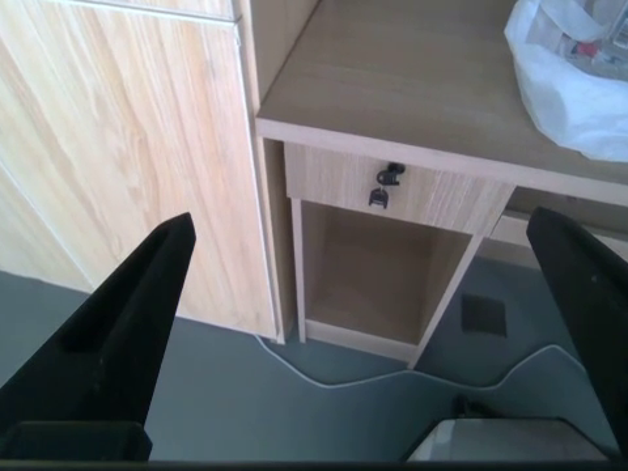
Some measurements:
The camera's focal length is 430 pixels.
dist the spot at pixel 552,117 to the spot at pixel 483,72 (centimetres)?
14.6 centimetres
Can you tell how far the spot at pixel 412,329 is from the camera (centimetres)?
98.2 centimetres
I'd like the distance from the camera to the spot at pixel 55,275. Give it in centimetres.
101.1 centimetres
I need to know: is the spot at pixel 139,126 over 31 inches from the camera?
no
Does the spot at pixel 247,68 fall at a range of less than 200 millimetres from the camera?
no
